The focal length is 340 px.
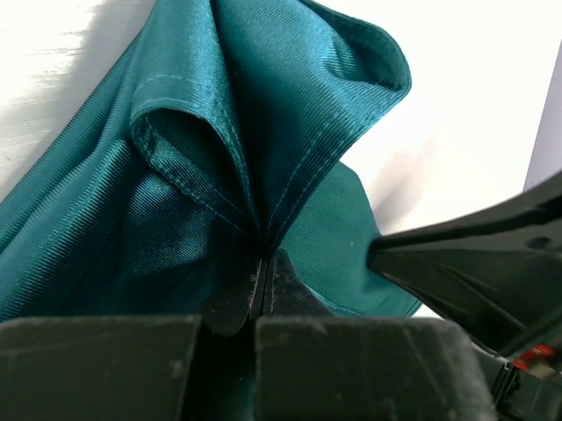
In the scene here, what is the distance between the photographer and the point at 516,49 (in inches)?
13.25

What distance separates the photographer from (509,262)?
0.15 meters

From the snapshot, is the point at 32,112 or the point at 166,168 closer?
the point at 32,112

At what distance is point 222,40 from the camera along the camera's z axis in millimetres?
118

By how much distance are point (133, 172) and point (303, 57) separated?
6.4 cm

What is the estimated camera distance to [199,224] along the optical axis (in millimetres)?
127

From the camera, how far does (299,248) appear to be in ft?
0.54

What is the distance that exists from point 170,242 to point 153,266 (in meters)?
0.01

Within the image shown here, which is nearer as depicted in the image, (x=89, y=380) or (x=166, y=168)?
(x=89, y=380)

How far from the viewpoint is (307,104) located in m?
0.10

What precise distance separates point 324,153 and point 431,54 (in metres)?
0.17

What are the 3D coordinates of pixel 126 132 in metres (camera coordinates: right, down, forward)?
(-0.045, -0.024, 0.099)

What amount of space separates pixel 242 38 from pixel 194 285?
9.2 cm

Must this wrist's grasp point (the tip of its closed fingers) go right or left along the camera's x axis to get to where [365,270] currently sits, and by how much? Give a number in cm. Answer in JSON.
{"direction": "right", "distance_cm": 5.4}

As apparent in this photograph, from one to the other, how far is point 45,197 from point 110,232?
2.0cm

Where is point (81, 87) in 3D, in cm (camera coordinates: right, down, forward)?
(-5.3, -3.3, 8.9)

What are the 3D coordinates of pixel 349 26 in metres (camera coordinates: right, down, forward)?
(0.026, -0.074, 0.134)

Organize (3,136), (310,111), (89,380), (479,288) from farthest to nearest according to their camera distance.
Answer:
(479,288), (310,111), (3,136), (89,380)

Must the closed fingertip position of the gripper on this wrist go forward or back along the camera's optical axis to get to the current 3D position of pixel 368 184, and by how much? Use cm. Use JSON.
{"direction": "forward", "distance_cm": 5.7}

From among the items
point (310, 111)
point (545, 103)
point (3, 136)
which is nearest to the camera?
point (3, 136)

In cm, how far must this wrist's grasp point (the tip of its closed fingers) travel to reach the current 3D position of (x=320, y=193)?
4.0

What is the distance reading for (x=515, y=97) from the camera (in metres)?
0.38

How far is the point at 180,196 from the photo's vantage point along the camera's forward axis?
11.9 centimetres

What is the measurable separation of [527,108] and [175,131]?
49.1cm

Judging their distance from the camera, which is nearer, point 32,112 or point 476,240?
point 32,112

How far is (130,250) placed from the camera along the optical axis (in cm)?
11.4

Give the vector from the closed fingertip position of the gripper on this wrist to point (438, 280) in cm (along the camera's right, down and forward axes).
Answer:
(8.7, 1.8, 2.9)
